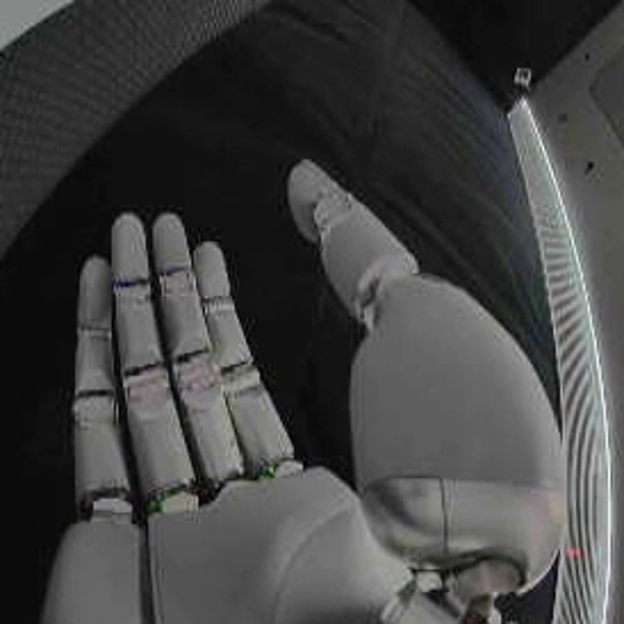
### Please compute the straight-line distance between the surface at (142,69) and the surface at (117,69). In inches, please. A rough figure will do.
2 in

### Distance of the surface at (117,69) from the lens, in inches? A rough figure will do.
8 in

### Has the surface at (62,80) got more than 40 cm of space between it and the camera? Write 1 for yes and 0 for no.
0

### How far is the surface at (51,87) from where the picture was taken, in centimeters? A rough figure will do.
14 cm

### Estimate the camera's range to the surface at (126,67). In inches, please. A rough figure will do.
9 in

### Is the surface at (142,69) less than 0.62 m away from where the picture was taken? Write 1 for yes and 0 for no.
1

